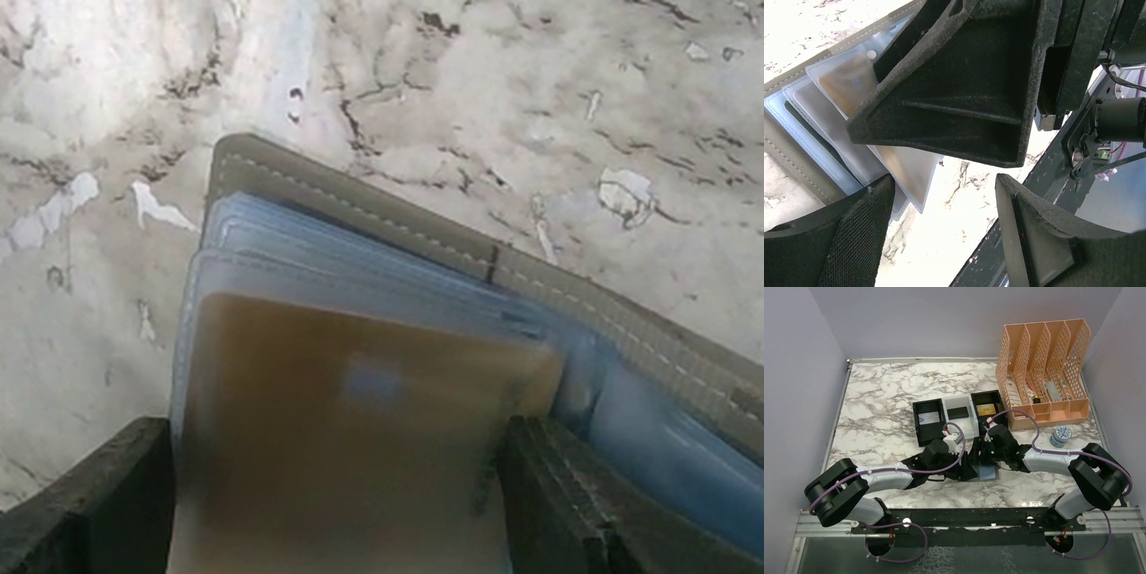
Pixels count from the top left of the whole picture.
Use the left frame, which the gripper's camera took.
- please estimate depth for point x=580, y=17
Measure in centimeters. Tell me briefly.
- Along the camera's viewing axis, point x=580, y=17 is 13.7 centimeters out.
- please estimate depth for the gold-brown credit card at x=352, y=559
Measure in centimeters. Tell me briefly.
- Along the camera's viewing axis, the gold-brown credit card at x=352, y=559 is 15.6 centimeters out.
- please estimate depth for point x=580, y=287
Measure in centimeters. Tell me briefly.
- Along the camera's viewing axis, point x=580, y=287 is 14.5 centimeters out.
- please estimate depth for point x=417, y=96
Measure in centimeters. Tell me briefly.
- Along the camera's viewing axis, point x=417, y=96 is 15.5 centimeters out.
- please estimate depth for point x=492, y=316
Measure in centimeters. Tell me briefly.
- Along the camera's viewing axis, point x=492, y=316 is 14.9 centimeters out.
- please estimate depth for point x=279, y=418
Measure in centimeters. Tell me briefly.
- Along the camera's viewing axis, point x=279, y=418 is 14.8 centimeters out.
